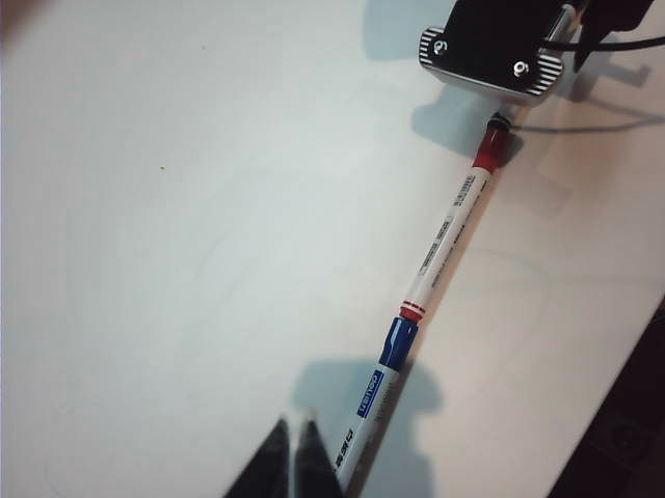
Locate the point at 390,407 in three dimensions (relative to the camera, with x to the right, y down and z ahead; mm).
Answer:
(30, 98, 294)

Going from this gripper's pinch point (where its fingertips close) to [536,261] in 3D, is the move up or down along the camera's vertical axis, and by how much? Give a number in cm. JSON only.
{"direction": "up", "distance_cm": 3.1}

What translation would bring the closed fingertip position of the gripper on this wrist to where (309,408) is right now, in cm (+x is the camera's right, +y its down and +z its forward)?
(-1.2, 6.4, 20.9)

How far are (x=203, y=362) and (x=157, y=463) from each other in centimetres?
6.9

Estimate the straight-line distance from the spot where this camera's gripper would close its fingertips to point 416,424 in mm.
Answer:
212

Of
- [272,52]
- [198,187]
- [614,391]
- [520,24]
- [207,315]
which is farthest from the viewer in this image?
[272,52]

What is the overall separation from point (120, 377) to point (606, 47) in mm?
399

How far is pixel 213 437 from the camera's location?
1.017 ft

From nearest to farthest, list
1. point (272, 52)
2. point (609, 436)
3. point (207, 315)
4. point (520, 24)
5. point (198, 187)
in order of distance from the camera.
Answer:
point (520, 24), point (207, 315), point (198, 187), point (272, 52), point (609, 436)

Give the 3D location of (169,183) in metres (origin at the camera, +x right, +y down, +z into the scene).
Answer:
(-0.139, -0.055, 0.383)

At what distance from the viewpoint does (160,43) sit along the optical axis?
434 mm

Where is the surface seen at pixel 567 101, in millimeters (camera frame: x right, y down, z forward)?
(161, -106, 337)

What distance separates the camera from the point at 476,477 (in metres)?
0.273

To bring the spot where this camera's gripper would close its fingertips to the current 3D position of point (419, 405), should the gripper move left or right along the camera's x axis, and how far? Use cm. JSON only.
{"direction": "right", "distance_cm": 5.7}

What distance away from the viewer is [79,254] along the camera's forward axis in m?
0.377

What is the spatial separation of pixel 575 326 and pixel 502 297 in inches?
1.76

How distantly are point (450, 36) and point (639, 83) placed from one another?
0.170 meters

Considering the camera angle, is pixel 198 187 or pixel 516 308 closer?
pixel 516 308

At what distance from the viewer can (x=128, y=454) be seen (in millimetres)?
318

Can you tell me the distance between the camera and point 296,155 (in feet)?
1.206

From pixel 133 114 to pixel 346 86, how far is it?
0.619 ft

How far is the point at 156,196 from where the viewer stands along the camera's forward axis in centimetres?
38.1

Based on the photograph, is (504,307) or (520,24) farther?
(504,307)

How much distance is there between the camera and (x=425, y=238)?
32.6 centimetres

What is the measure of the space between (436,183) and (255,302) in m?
0.155

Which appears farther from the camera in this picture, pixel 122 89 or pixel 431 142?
pixel 122 89

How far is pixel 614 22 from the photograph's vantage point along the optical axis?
250 millimetres
